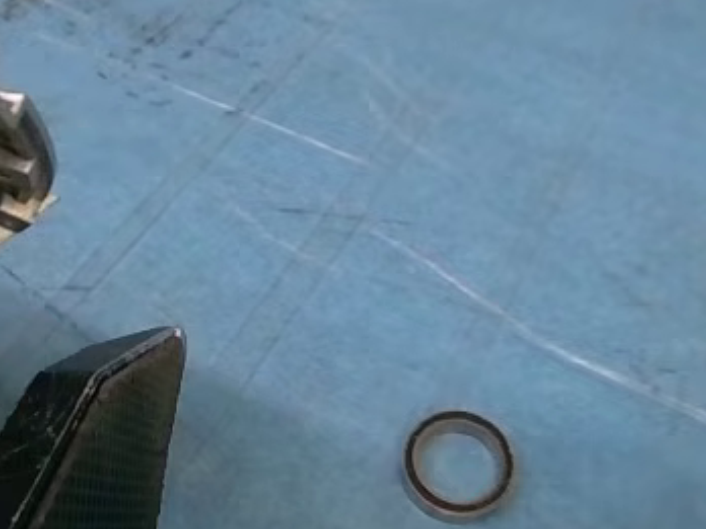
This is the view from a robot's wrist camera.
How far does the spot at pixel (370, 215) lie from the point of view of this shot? About 18.3 cm.
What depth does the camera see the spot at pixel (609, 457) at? About 14.9 cm.
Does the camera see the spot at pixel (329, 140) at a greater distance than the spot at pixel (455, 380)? Yes.
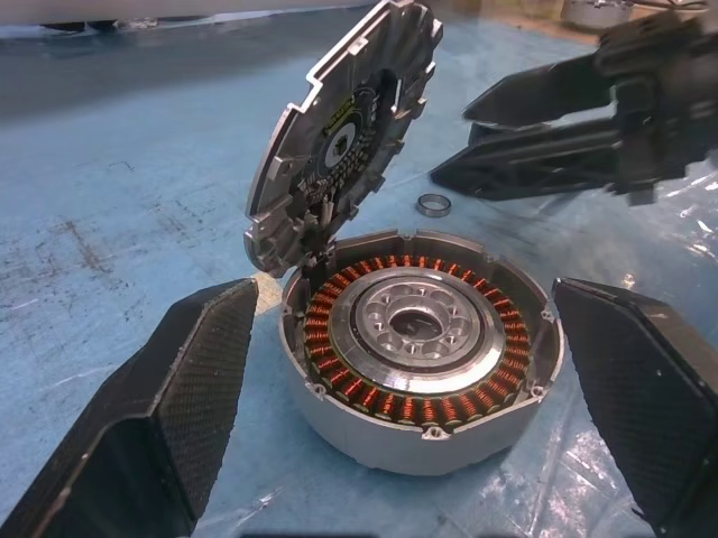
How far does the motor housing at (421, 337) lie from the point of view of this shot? About 15.5 cm.
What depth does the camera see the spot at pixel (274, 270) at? About 13.8 cm.
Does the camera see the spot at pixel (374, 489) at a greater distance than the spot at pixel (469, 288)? No.
